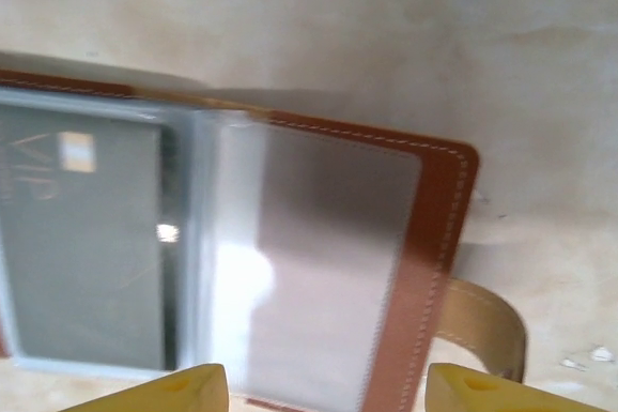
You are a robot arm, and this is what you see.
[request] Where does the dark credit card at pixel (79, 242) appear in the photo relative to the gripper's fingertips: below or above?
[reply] The dark credit card at pixel (79, 242) appears above the gripper's fingertips in the photo.
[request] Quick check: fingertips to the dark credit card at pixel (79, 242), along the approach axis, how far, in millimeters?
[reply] I'd say 44 mm.
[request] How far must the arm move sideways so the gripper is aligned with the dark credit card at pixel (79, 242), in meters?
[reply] Roughly 0.075 m to the left.
